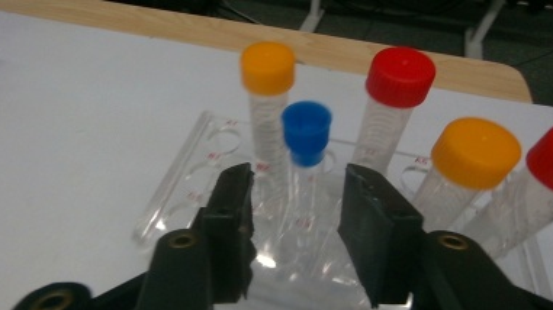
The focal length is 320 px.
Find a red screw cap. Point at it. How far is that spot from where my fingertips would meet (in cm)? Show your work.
Where the fingertips would meet: pixel (291, 191), depth ~ 11.2 cm
Red screw cap: pixel (402, 68), depth ~ 10.2 cm
Ahead = object depth - fingertip depth = 10.2 - 11.2 = -1.0 cm
Right of the fingertips ~ 3.5 cm
Down from the fingertips ~ -4.1 cm
Total distance = sqrt(ahead**2 + right**2 + down**2) = sqrt((-1.0)**2 + 3.5**2 + (-4.1)**2) = 5.5 cm
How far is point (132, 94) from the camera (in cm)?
29.0
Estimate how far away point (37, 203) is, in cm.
22.0
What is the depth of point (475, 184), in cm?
9.1
